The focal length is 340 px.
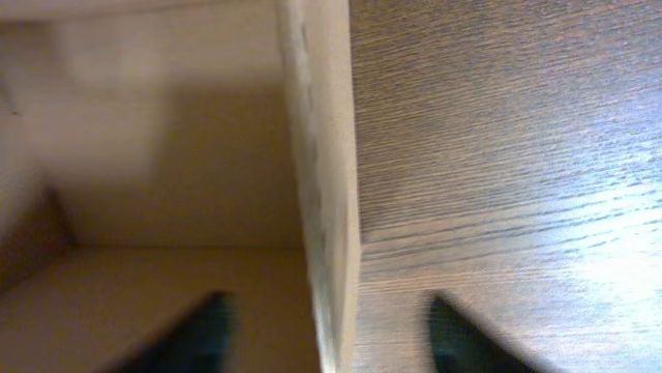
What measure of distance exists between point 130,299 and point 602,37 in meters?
0.241

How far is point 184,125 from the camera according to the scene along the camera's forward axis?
17.1 centimetres

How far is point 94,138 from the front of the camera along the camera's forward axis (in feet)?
0.596

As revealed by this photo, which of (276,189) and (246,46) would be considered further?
(276,189)

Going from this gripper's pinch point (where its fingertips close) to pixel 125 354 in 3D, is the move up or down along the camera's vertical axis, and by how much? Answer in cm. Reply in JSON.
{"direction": "down", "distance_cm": 3.6}

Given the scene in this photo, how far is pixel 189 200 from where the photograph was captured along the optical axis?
191mm

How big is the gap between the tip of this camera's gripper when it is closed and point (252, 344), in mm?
59

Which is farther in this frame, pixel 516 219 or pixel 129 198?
pixel 129 198

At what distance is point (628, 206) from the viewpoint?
16.0 cm

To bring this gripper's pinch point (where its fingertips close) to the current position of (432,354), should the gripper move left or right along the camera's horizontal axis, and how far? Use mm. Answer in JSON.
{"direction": "right", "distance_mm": 27}

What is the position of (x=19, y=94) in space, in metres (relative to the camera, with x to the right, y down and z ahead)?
(-0.166, -0.049, 0.176)

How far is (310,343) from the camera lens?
13.3 centimetres

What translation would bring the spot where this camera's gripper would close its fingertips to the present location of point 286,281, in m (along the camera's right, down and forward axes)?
(-0.022, 0.013, 0.074)

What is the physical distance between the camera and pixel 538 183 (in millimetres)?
161

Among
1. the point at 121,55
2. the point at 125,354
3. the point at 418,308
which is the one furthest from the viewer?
the point at 418,308

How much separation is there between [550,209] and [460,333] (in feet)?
0.427

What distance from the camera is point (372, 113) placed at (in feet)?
0.514

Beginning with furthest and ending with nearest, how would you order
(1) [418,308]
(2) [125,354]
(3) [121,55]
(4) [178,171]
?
1. (1) [418,308]
2. (4) [178,171]
3. (3) [121,55]
4. (2) [125,354]

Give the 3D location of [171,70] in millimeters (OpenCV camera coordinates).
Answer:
(-77, -56, 160)

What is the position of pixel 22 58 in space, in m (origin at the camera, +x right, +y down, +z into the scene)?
(-0.155, -0.065, 0.167)

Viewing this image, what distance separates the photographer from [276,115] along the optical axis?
16.3 centimetres

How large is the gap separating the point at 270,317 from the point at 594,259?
0.168 m

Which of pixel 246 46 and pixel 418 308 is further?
pixel 418 308

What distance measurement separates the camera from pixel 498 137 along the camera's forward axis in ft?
0.505

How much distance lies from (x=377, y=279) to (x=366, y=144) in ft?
0.275

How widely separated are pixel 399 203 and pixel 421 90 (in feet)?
0.190

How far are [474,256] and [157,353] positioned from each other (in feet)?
0.542
